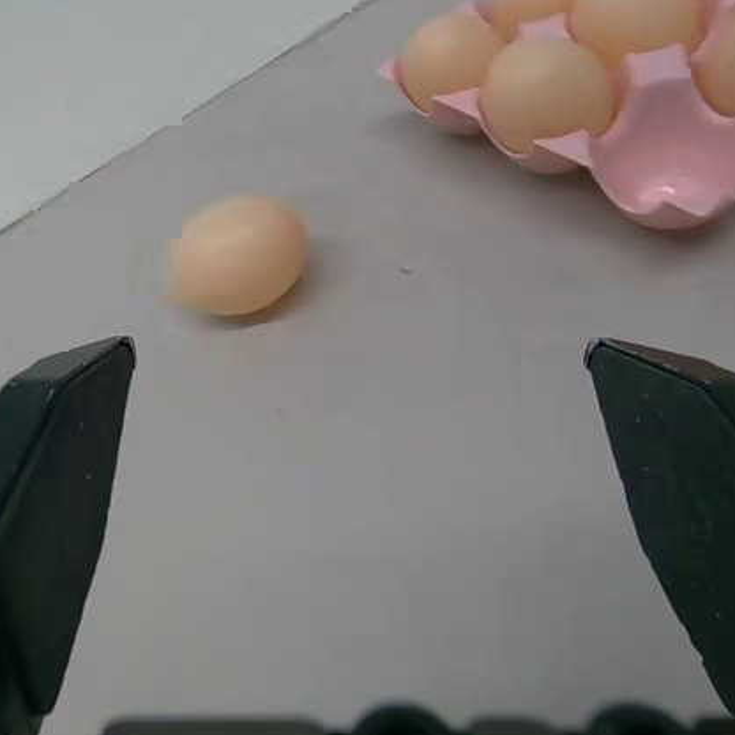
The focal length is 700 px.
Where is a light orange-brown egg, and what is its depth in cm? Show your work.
Location: (446, 59)
Edges: (409, 96), (484, 21)
Size in pixels = √((484 - 409)² + (96 - 21)²) = 106 px
Real size ≈ 3.6 cm
Distance from the camera = focal length × real size / size in pixels = 700 × 3.6 / 106 = 23.8 cm
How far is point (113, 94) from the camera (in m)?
0.36
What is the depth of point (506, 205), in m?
0.24
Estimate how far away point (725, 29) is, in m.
0.22
